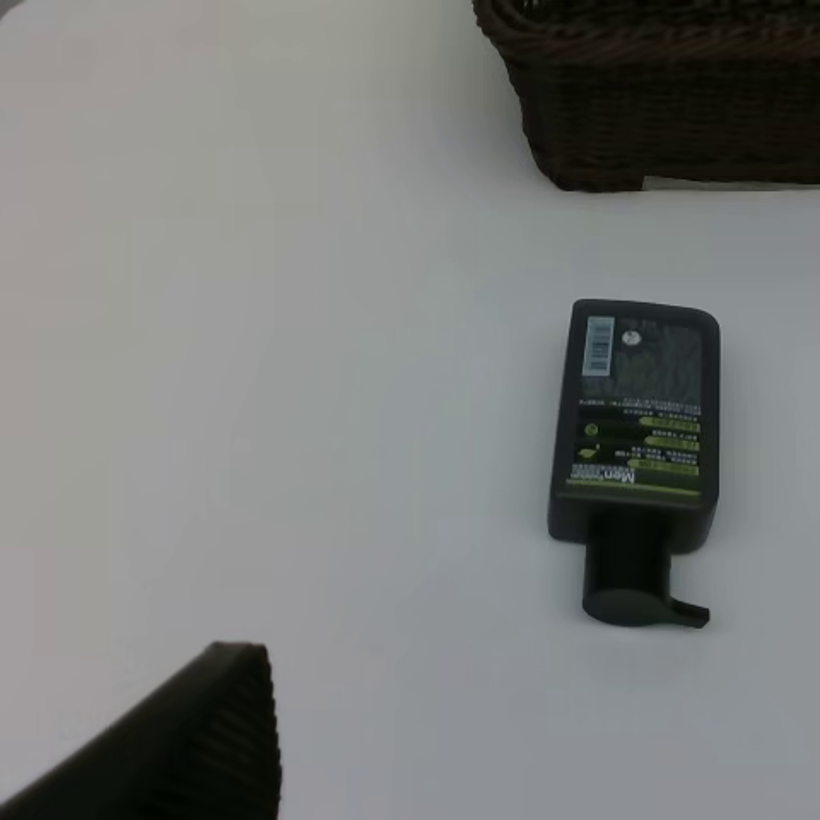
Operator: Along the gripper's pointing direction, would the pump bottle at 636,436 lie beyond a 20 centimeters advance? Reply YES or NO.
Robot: YES
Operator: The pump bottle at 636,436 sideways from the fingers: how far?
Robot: 30 millimeters right or so.
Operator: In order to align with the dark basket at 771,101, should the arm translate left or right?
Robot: right
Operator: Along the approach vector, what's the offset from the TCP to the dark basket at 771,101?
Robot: About 387 millimeters along the axis.
